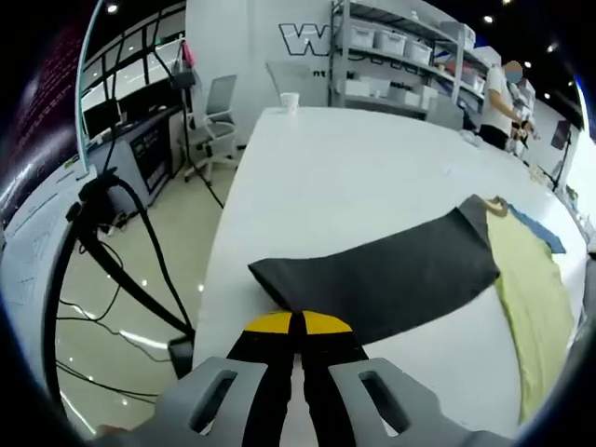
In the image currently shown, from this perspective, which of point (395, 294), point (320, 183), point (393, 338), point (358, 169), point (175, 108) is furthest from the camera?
point (175, 108)

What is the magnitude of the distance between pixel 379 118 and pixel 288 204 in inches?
26.71

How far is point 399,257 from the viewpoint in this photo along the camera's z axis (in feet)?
0.651

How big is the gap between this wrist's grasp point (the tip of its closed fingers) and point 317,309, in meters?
0.037

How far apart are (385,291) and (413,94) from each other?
96.84 inches

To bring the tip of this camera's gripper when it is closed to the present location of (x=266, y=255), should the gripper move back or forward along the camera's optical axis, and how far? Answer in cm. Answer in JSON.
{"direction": "forward", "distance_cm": 8.0}

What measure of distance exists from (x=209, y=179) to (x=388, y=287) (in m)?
1.850

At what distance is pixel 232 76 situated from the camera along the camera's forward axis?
1.357m

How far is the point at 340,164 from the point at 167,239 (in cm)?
140.4

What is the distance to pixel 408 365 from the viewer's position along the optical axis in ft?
0.383

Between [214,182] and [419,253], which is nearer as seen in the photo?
[419,253]

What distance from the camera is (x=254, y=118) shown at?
212.3cm

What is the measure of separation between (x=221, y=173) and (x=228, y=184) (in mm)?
266

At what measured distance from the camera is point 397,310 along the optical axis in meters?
0.155

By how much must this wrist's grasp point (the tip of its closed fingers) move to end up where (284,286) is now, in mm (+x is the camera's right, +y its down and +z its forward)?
(-11, -1, 26)

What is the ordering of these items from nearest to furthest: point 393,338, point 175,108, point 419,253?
point 393,338 < point 419,253 < point 175,108

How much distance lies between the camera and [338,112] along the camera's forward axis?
28.61 inches

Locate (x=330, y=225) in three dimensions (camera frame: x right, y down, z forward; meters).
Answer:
(0.034, 0.003, 0.237)

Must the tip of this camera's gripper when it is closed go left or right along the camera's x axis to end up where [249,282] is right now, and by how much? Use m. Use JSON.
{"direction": "left", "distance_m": 0.048}

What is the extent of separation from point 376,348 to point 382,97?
248.7 cm

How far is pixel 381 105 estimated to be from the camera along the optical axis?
2.092 m

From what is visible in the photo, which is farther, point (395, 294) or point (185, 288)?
point (185, 288)

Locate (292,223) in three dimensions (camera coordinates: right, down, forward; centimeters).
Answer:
(-1.1, 0.0, 24.1)

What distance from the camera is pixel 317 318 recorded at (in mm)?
96

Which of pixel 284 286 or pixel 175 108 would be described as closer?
pixel 284 286

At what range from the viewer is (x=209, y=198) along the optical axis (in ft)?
5.134

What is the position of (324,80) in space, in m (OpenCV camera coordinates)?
(0.278, -1.733, 1.953)
